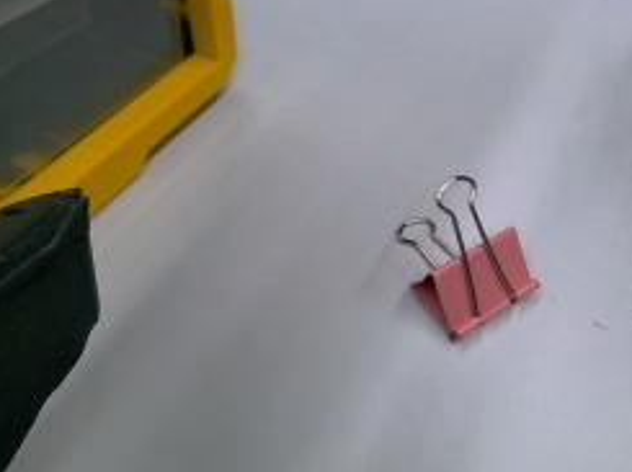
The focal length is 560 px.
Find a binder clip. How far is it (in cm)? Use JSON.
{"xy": [473, 287], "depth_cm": 20.6}
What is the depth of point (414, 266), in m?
0.228
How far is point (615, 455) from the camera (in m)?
0.182
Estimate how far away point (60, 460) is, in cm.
17.4
